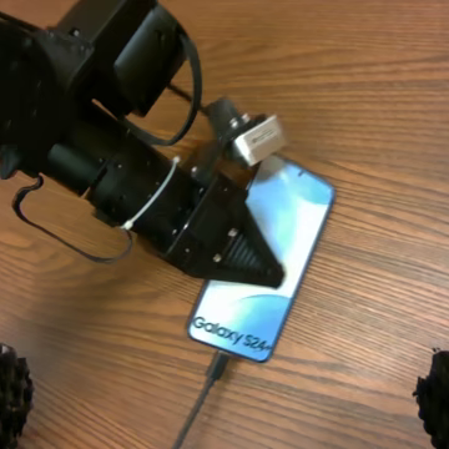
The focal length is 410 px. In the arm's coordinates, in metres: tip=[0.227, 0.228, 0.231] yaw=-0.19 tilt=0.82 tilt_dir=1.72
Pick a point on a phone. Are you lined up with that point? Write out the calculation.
Phone: pixel (241, 311)
Going straight down, the gripper lands at: (340, 365)
Gap right in the picture ≈ -0.074 m
Gap up in the picture ≈ 0.042 m
Picture right, in the arm's axes = (cos(yaw), sin(yaw)) = (cos(-0.19), sin(-0.19)) = (0.982, -0.189)
Picture up, in the arm's axes = (-sin(yaw), cos(yaw)) = (0.189, 0.982)
Move = gap right × picture right + gap up × picture up = -0.074 × (0.982, -0.189) + 0.042 × (0.189, 0.982) = (-0.065, 0.055) m
Goal = tip + move = (0.227, 0.228) + (-0.065, 0.055) = (0.162, 0.283) m
Length of the move = √((-0.065)² + 0.055²) = 0.085 m
Lined up (within 0.02 m)? 0.085 ≥ 0.02, so no
